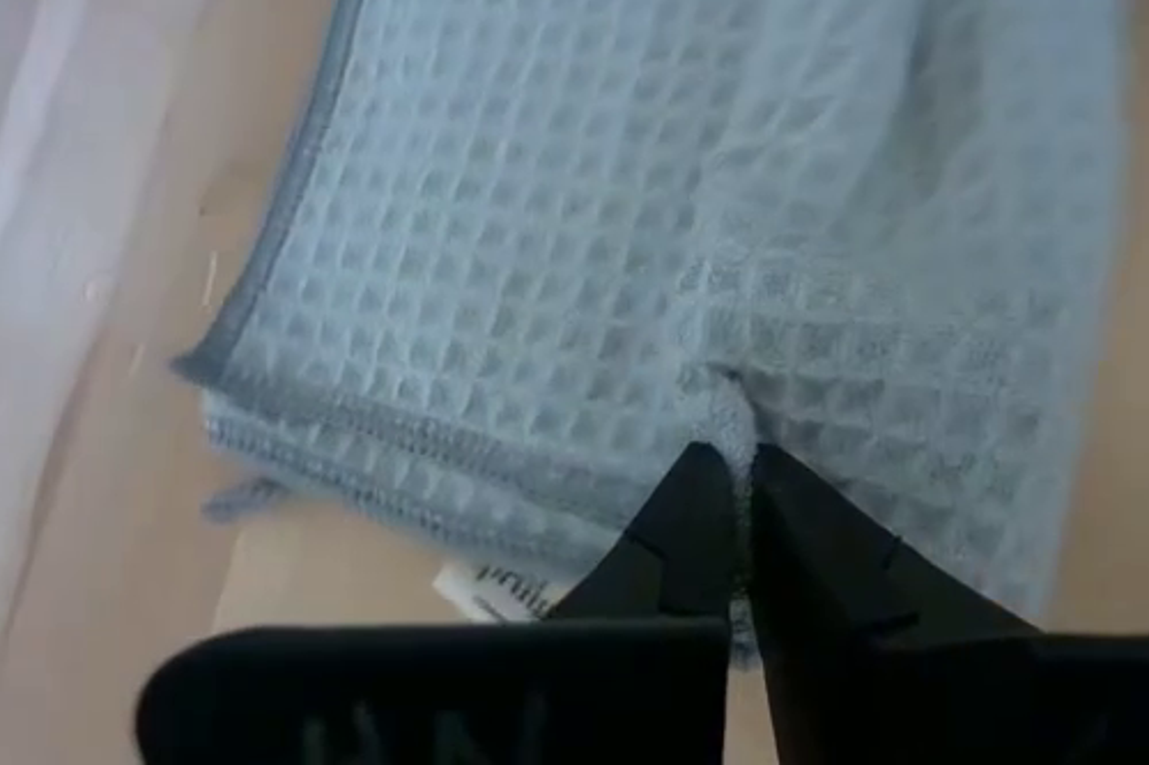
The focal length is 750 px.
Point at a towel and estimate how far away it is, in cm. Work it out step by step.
Location: (695, 260)
Opposite edges: (264, 225), (1106, 279)
Apparent span = √((1106 - 264)² + (279 - 225)²) = 844 px
True span ≈ 15.8 cm
Distance = focal length · true span / apparent span = 750 · 15.8 / 844 = 14.0 cm
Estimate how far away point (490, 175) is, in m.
0.143
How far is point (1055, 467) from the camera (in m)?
0.113
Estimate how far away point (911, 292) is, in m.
0.116
